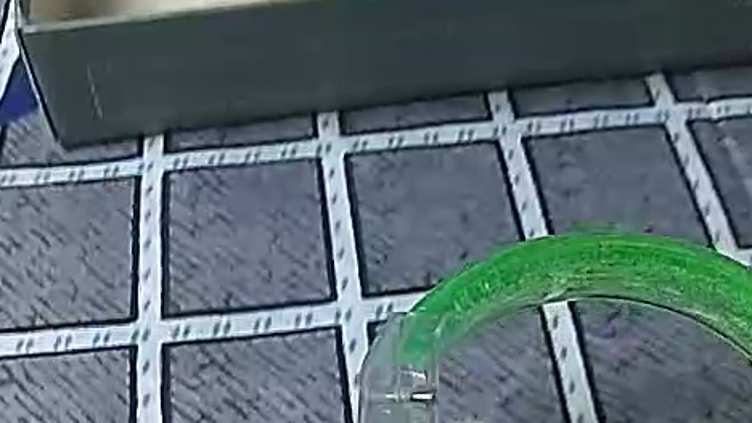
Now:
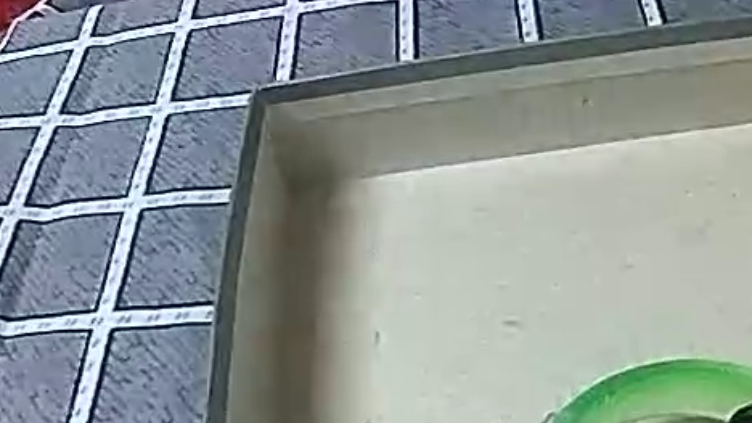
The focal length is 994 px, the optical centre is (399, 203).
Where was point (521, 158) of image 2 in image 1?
out of view
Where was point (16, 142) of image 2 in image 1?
out of view
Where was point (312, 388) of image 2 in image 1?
out of view
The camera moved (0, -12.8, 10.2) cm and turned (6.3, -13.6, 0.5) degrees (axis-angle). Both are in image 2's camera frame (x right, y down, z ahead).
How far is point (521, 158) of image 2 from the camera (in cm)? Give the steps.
Same point in image 1: out of view, so can't triangulate
Estimated depth ≈ 26.5 cm
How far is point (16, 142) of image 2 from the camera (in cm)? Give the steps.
Same point in image 1: out of view, so can't triangulate
Estimated depth ≈ 30.7 cm
